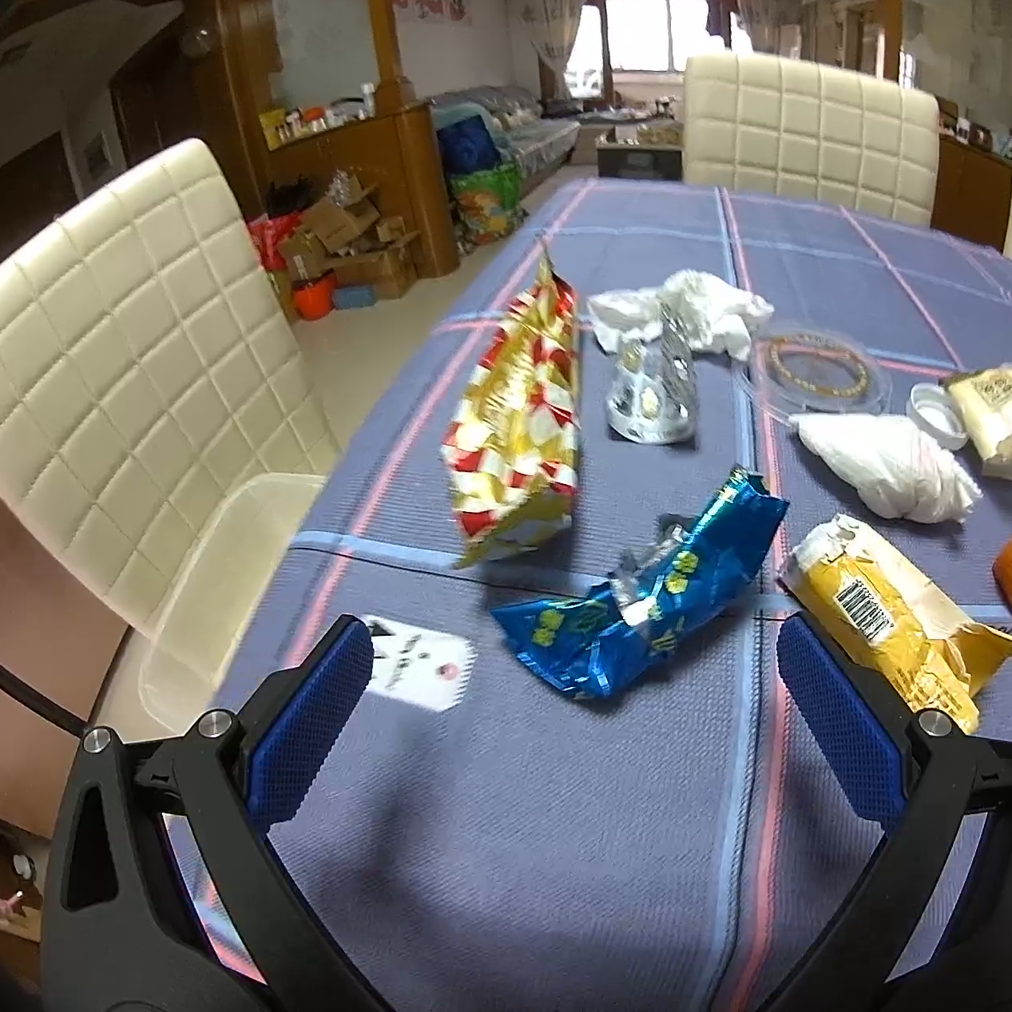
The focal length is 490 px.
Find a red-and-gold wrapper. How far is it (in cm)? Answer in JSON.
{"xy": [511, 437], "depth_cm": 19.1}
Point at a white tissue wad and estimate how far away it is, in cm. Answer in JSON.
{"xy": [902, 473], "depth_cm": 15.5}
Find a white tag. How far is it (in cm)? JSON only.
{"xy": [422, 667], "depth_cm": 14.5}
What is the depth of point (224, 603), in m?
0.403
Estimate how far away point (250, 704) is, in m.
0.069
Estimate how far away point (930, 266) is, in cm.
35.5
